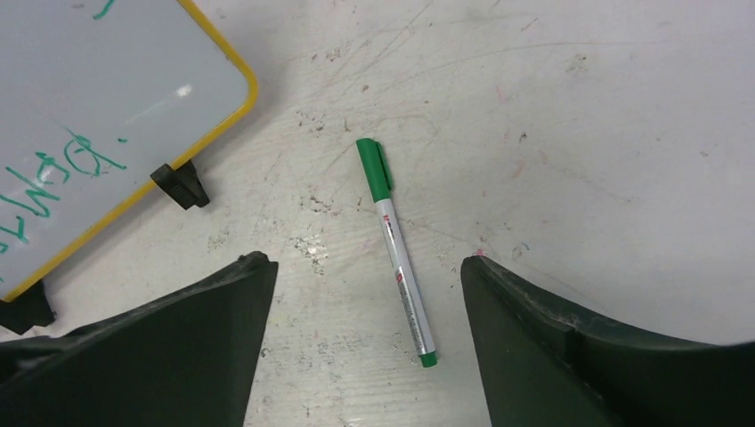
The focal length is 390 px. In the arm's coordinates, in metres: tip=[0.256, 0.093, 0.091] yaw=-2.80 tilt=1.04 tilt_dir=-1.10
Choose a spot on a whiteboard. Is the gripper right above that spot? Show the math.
Whiteboard: pixel (126, 80)
Going straight down, the gripper lands at: (400, 264)
Error right in the image ≈ -0.144 m
Error up in the image ≈ 0.102 m
Image right, in the arm's axes = (cos(yaw), sin(yaw)) = (cos(-2.80), sin(-2.80)) = (-0.942, -0.335)
Image up, in the arm's axes = (-sin(yaw), cos(yaw)) = (0.335, -0.942)
Move = error right · image right + error up · image up = -0.144 · (-0.942, -0.335) + 0.102 · (0.335, -0.942) = (0.170, -0.048) m
New position = tip + move = (0.256, 0.093) + (0.170, -0.048) = (0.426, 0.045) m
Length of the move = √(0.170² + (-0.048)²) = 0.177 m
Lined up (within 0.02 m)? 0.177 ≥ 0.02, so no
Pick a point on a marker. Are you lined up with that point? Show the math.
Marker: pixel (370, 149)
Going straight down, the gripper lands at: (400, 264)
Error right in the image ≈ -0.018 m
Error up in the image ≈ 0.072 m
Image right, in the arm's axes = (cos(yaw), sin(yaw)) = (cos(-2.80), sin(-2.80)) = (-0.942, -0.335)
Image up, in the arm's axes = (-sin(yaw), cos(yaw)) = (0.335, -0.942)
Move = error right · image right + error up · image up = -0.018 · (-0.942, -0.335) + 0.072 · (0.335, -0.942) = (0.041, -0.062) m
New position = tip + move = (0.256, 0.093) + (0.041, -0.062) = (0.297, 0.031) m
Length of the move = √(0.041² + (-0.062)²) = 0.074 m
Lined up (within 0.02 m)? 0.074 ≥ 0.02, so no
